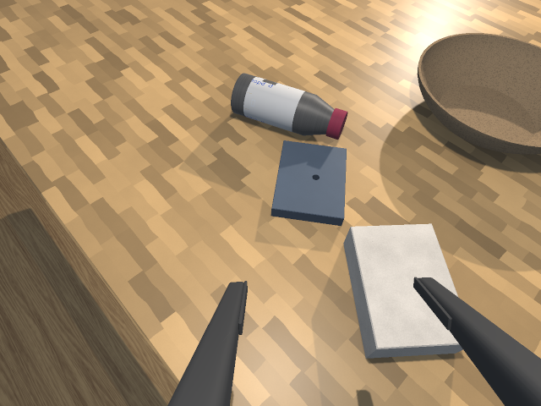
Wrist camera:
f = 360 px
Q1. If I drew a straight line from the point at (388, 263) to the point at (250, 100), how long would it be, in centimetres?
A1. 21.2 centimeters.

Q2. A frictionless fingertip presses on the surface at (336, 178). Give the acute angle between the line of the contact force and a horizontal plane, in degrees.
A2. 90°.

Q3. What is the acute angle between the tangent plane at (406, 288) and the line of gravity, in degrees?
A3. 90°.

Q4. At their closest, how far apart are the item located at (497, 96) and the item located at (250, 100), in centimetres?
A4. 8.3 centimeters.

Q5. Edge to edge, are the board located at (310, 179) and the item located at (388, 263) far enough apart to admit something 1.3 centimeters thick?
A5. Yes.

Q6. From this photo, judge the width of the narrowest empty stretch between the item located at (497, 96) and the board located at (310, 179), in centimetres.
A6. 9.8 centimeters.

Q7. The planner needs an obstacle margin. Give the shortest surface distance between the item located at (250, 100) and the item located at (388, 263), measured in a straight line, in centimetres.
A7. 11.2 centimeters.

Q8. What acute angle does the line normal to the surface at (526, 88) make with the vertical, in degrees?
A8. 40°.

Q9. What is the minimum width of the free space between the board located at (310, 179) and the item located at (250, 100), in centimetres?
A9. 0.9 centimeters.

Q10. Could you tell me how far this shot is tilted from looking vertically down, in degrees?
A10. 34°.

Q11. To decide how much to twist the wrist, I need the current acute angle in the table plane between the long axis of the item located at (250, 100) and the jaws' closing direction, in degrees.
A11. 24°.

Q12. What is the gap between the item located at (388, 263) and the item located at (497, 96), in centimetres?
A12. 11.2 centimeters.

